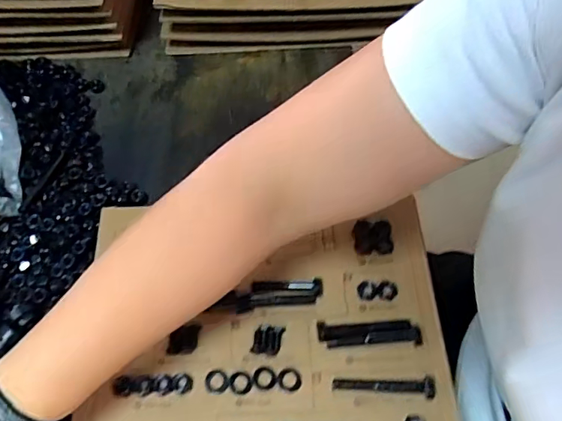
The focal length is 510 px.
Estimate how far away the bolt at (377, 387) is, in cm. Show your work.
Edge pixels: (332, 387), (435, 387)
Real size ≈ 8.0 cm
Apparent size = 435 - 332 = 103 px
Depth = focal length * real size / apparent size = 510 * 8.0 / 103 = 39.6 cm
